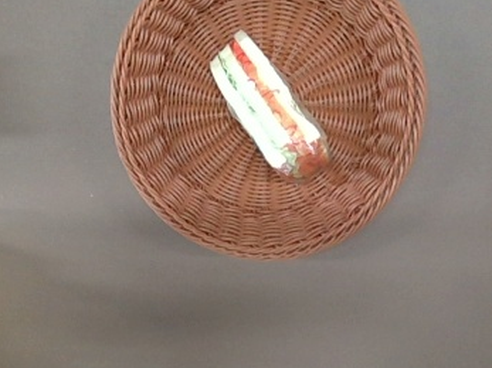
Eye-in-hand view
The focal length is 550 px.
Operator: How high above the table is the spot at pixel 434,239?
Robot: approximately 0.0 in
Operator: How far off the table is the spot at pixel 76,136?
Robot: approximately 0.0 in
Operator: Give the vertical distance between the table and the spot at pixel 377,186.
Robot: approximately 1.9 in
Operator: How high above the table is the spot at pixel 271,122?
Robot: approximately 4.3 in
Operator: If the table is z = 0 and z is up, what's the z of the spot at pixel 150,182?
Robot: approximately 1.9 in
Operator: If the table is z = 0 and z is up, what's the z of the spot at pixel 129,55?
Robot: approximately 2.1 in
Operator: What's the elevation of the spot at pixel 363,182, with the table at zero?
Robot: approximately 1.3 in
